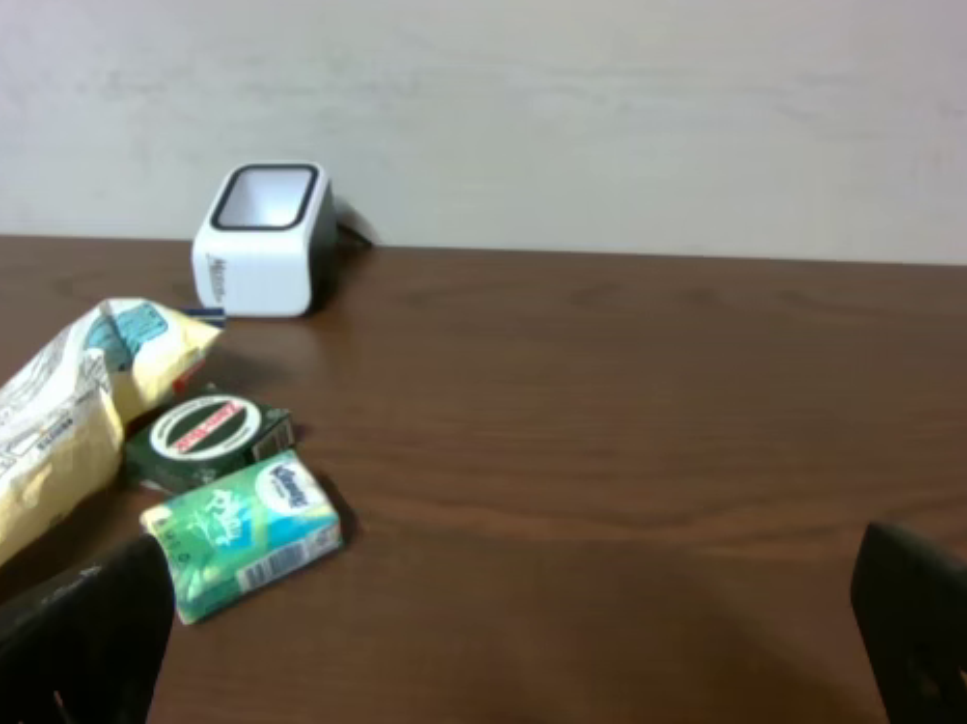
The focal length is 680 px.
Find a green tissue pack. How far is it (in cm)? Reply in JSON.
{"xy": [245, 532], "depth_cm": 28.5}
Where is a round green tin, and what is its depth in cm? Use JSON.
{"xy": [208, 438], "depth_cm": 34.5}
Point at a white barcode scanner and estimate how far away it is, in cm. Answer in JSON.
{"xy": [266, 239], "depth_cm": 48.3}
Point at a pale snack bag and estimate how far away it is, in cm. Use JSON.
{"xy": [9, 465], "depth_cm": 28.9}
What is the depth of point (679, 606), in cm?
28.3
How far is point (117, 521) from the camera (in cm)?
33.4
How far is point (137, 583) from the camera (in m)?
0.08
